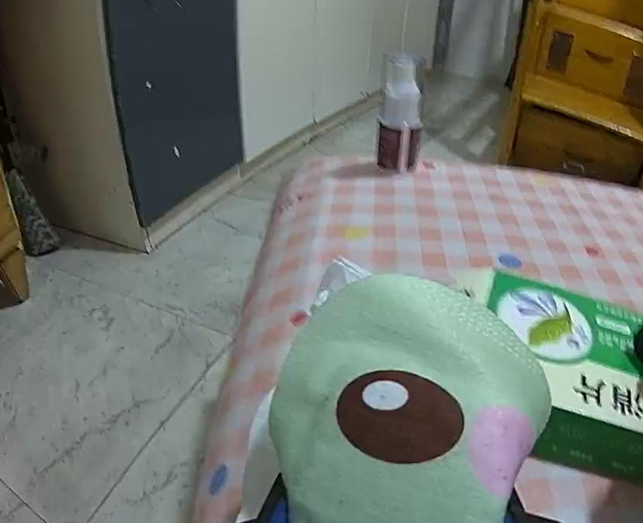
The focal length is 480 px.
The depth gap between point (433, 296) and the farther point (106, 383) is 63.7 cm.
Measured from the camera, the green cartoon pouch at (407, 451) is 9.2 cm away.
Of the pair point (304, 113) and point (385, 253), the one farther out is point (304, 113).
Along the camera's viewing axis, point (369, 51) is 172.2 cm out.
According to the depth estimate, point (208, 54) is 101.6 cm from the camera.
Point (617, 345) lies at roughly 17.9 cm from the camera.
